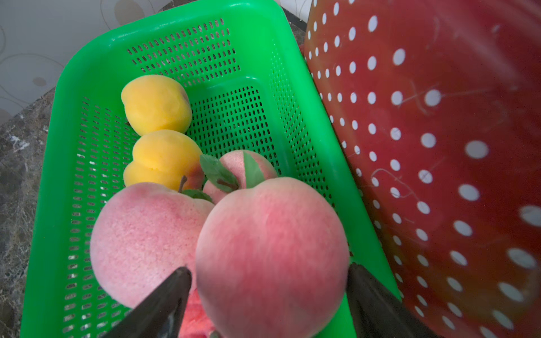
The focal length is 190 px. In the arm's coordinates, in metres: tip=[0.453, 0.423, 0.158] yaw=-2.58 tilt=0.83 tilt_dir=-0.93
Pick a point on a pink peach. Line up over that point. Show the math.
Pink peach: pixel (269, 234)
Where the gripper would land: (270, 275)
Error right in the picture ~ 0.002 m
Error up in the picture ~ 0.018 m
Picture right, in the arm's axes = (cos(yaw), sin(yaw)) = (cos(-2.58), sin(-2.58)) = (-0.846, -0.533)
Picture up, in the arm's axes = (-sin(yaw), cos(yaw)) = (0.533, -0.846)
Move = error right * picture right + error up * picture up = 0.002 * (-0.846, -0.533) + 0.018 * (0.533, -0.846) = (0.008, -0.016) m
Goal = tip + move = (0.453, 0.423) + (0.008, -0.016) = (0.461, 0.407) m
Length of the move = sqrt(0.008**2 + (-0.016)**2) = 0.018 m
Lined up already (within 0.02 m)? 0.018 < 0.02, so yes
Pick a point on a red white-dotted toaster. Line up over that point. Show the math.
Red white-dotted toaster: pixel (438, 117)
Where the gripper would land: (270, 275)
Error right in the picture ~ 0.072 m
Error up in the picture ~ 0.060 m
Picture right, in the arm's axes = (cos(yaw), sin(yaw)) = (cos(-2.58), sin(-2.58)) = (-0.846, -0.533)
Picture up, in the arm's axes = (-sin(yaw), cos(yaw)) = (0.533, -0.846)
Move = error right * picture right + error up * picture up = 0.072 * (-0.846, -0.533) + 0.060 * (0.533, -0.846) = (-0.029, -0.089) m
Goal = tip + move = (0.453, 0.423) + (-0.029, -0.089) = (0.424, 0.334) m
Length of the move = sqrt((-0.029)**2 + (-0.089)**2) = 0.094 m
Lined up already (within 0.02 m)? 0.094 >= 0.02, so no
